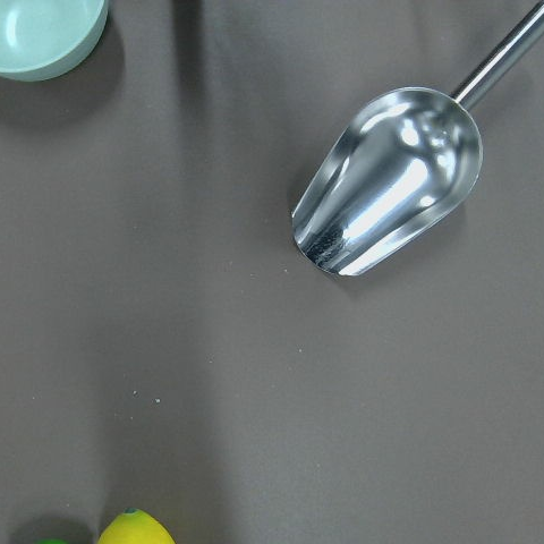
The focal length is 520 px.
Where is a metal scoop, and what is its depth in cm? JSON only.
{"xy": [401, 167], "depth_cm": 38.7}
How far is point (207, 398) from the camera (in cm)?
40.7
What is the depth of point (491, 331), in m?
0.394
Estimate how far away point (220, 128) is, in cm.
42.5
